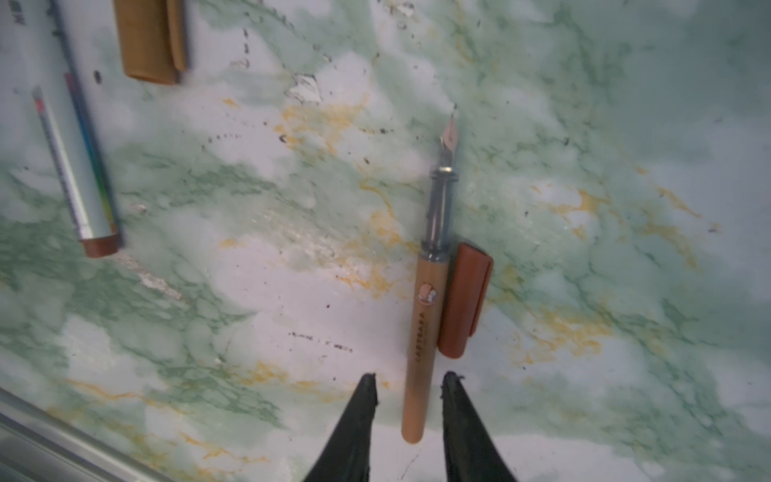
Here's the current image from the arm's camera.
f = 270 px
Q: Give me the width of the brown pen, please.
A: 0.4 in.
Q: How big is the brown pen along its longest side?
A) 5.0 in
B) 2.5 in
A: A
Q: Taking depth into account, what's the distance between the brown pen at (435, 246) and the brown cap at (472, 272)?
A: 0.6 in.
